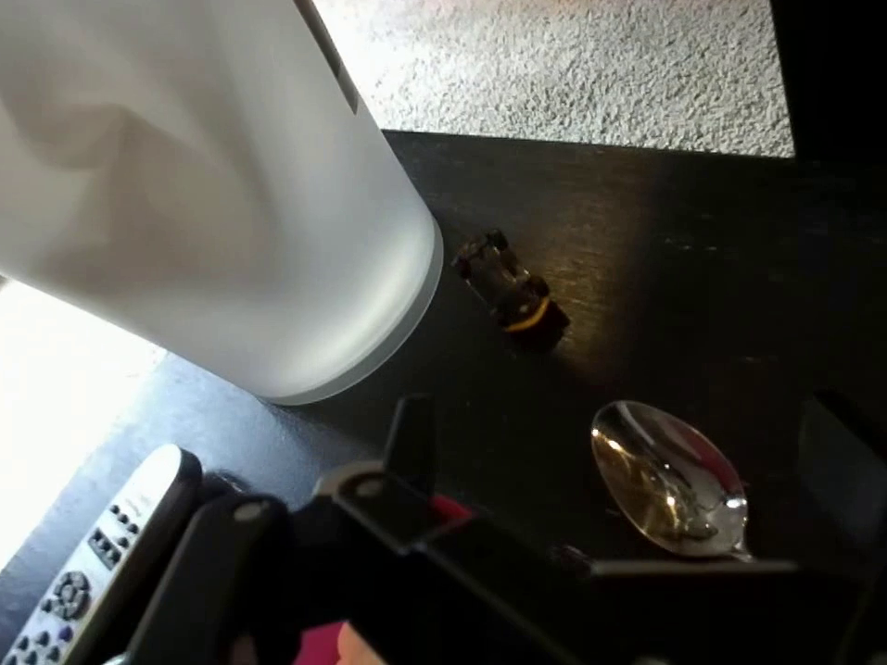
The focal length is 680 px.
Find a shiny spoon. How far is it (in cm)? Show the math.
Location: (666, 483)
Opposite edges: (633, 525), (715, 444)
Apparent span = sqrt((715 - 633)^2 + (525 - 444)^2) = 115 px
Physical span: about 4.3 cm
Distance = focal length * physical span / apparent span = 680 * 4.3 / 115 = 25.4 cm
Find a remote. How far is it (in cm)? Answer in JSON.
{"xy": [96, 564], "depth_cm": 35.8}
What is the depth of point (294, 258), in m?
0.320
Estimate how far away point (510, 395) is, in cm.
33.1
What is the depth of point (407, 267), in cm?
37.5
